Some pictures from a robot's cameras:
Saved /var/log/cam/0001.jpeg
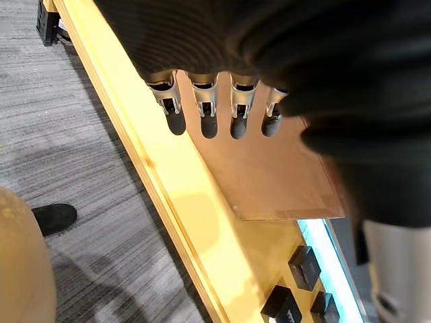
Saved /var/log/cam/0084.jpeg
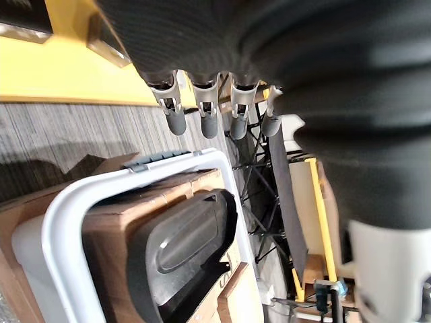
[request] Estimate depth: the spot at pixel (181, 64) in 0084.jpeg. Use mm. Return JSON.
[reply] {"answer_mm": 82}
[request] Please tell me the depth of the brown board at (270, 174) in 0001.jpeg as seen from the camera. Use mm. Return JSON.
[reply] {"answer_mm": 419}
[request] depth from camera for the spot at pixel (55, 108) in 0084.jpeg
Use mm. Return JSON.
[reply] {"answer_mm": 612}
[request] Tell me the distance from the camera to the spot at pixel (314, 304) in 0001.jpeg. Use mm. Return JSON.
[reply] {"answer_mm": 775}
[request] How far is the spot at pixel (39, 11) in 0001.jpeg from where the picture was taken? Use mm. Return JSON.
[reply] {"answer_mm": 556}
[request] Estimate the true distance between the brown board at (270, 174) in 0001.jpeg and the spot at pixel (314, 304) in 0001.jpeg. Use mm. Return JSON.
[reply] {"answer_mm": 665}
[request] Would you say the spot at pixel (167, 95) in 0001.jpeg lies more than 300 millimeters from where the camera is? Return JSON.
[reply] {"answer": false}
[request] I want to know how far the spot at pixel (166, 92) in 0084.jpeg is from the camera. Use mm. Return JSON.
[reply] {"answer_mm": 121}
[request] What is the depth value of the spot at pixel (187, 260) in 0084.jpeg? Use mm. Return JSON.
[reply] {"answer_mm": 297}
